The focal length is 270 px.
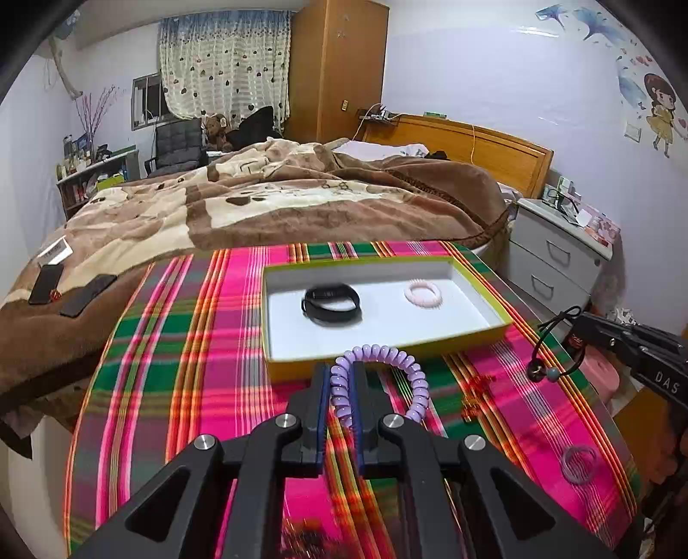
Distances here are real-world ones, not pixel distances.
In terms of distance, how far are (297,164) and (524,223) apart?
1011mm

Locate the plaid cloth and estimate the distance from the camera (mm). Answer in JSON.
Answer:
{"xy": [181, 366], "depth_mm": 227}

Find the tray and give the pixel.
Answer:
[389, 340]

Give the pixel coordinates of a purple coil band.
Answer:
(387, 374)

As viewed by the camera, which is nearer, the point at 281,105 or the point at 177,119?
the point at 177,119

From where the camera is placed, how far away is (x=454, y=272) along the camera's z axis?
38.0cm

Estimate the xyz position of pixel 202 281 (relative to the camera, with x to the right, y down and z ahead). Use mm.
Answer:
(-198, -27, 340)

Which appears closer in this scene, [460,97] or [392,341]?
[392,341]

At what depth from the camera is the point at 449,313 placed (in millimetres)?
323

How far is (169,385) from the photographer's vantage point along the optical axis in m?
0.207

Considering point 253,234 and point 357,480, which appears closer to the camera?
point 357,480

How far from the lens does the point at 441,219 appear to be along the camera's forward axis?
76.4cm

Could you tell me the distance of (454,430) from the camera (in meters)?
0.198

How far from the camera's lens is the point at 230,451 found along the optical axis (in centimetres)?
6.4

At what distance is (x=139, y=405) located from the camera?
0.596 feet

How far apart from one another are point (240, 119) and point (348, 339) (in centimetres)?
264.8

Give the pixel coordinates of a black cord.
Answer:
[554,353]

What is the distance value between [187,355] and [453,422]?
10.60 inches

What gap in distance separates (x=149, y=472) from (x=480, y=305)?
0.417m

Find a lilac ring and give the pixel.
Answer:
[579, 465]

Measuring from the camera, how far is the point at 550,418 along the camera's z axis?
0.197 metres

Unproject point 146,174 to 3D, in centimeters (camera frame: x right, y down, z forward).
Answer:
(-168.9, -109.4, 163.5)
